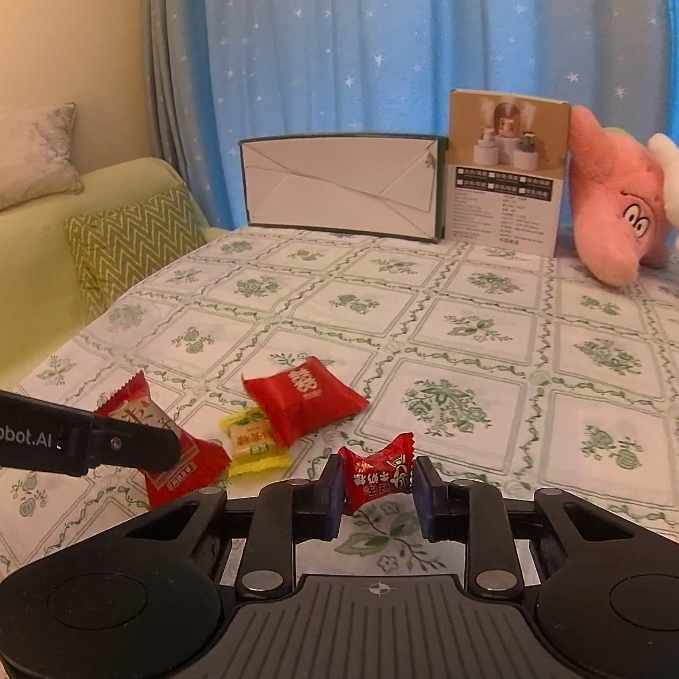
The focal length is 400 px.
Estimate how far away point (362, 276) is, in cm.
37.0
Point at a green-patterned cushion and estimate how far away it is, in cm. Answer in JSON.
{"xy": [119, 247], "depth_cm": 90.6}
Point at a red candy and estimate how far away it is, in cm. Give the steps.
Location: (304, 399)
Edges: (292, 367), (322, 426)
Span in the image = √((322 − 292)² + (426 − 367)²) = 66 px
Real span ≈ 3.5 cm
Depth = focal length × real span ÷ span in the image = 400 × 3.5 ÷ 66 = 21.2 cm
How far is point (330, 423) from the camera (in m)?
0.22
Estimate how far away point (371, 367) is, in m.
0.26
